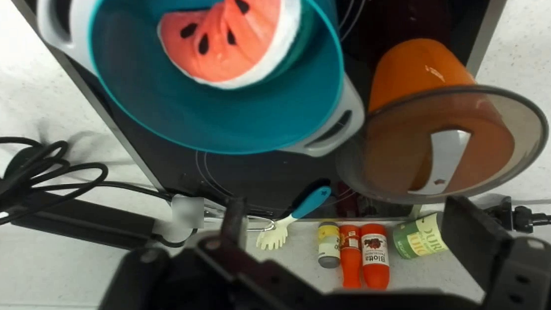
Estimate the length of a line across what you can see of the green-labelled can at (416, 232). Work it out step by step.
Physical size ≈ 4.2 cm
Edges: (413, 220), (423, 256)
Apparent size = √((423 - 413)² + (256 - 220)²) = 37 px
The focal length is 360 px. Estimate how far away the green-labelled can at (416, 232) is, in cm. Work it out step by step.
Distance = focal length · physical size / apparent size = 360 · 4.2 / 37 = 40.9 cm
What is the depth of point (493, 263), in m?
0.12
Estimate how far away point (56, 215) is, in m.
0.43
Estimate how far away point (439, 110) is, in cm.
17.8
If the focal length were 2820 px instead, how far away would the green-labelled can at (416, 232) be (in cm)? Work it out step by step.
Distance = focal length · physical size / apparent size = 2820 · 4.2 / 37 = 320.1 cm
